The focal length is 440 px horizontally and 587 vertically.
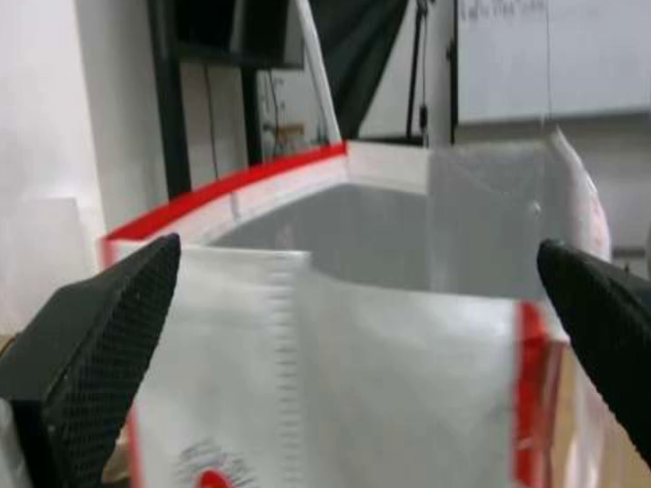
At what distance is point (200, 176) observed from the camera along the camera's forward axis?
3.526ft

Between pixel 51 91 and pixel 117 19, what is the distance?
15.8 centimetres

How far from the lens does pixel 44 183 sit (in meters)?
0.793

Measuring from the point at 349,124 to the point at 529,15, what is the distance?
145.7 centimetres

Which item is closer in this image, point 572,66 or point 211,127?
point 211,127

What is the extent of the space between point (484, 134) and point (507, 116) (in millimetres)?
143

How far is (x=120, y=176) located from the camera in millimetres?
829

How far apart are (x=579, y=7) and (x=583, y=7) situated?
17 mm

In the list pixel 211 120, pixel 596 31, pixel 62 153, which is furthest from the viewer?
pixel 596 31

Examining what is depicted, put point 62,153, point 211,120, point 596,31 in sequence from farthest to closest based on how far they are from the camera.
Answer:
point 596,31 → point 211,120 → point 62,153

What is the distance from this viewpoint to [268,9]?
1.110 meters

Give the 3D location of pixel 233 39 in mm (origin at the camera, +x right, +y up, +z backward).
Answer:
(-212, 353, -987)

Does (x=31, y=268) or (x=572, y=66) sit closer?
(x=31, y=268)

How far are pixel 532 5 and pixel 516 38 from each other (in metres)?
0.130

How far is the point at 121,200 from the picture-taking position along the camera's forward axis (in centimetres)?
83.4

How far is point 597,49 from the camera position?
2.123 m

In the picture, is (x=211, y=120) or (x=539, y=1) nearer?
(x=211, y=120)

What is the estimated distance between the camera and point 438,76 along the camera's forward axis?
2.432 m

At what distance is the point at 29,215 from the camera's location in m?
0.769

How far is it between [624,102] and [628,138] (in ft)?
1.411

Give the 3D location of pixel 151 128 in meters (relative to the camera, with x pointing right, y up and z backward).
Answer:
(-0.369, 0.182, -0.908)

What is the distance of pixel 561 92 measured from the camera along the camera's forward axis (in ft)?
7.196

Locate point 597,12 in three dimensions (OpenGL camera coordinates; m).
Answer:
(1.321, 0.845, -2.086)
